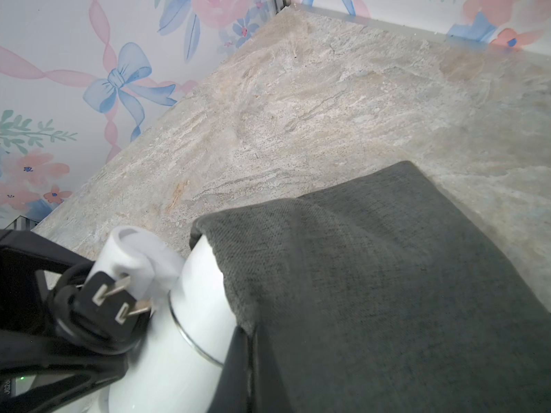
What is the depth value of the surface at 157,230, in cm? around 30.5 cm
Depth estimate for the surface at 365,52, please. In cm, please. around 35.4 cm
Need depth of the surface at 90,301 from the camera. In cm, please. around 9.1 cm
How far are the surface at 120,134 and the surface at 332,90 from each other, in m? around 0.442 m
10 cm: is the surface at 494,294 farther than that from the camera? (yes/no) yes
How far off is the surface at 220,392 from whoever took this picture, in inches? around 2.4 in
